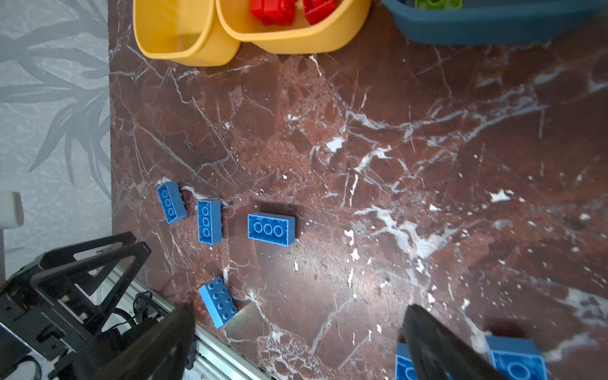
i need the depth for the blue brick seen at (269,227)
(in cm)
29
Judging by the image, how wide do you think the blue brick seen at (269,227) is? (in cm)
4
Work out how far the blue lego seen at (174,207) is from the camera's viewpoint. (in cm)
37
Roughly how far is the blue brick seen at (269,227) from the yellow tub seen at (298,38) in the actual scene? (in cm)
20
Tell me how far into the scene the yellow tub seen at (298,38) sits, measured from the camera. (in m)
0.20
